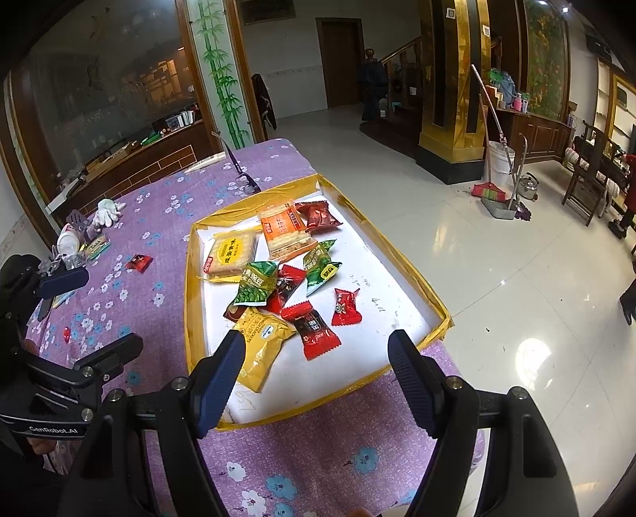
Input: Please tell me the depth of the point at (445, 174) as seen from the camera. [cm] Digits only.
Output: 178.0
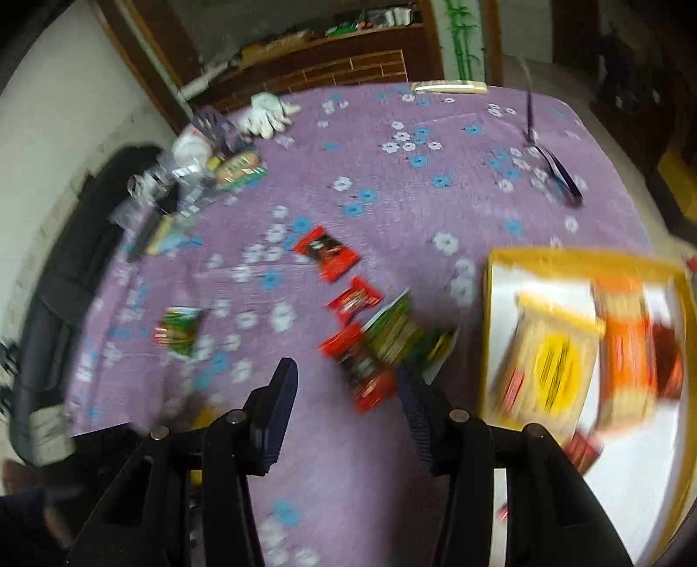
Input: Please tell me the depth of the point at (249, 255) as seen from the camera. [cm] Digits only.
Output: 28.8
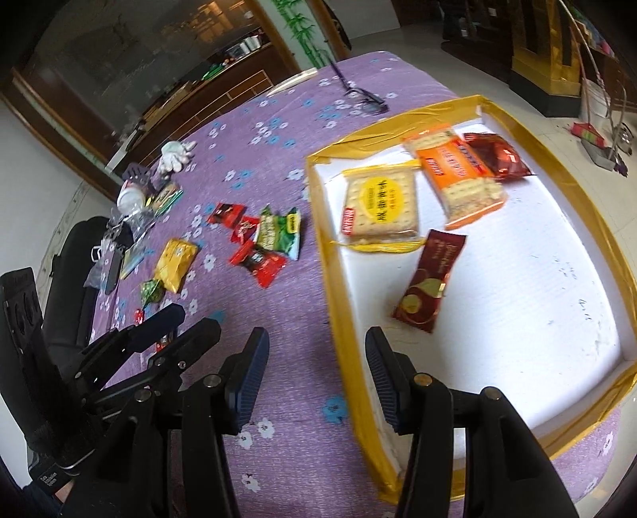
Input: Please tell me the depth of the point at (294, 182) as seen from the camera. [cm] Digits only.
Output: 30.7
